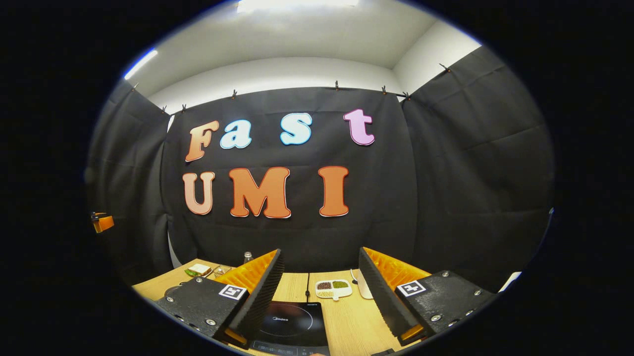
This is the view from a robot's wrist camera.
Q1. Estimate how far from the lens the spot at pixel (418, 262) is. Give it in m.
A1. 0.770 meters.

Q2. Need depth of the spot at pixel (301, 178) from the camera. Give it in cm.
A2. 88.6 centimeters.

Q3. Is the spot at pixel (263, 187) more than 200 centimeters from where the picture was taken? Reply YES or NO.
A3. NO.

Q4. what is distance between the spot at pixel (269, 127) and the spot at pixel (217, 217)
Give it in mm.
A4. 730 millimeters.

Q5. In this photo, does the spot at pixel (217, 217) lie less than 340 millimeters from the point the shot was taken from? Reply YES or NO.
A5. NO.

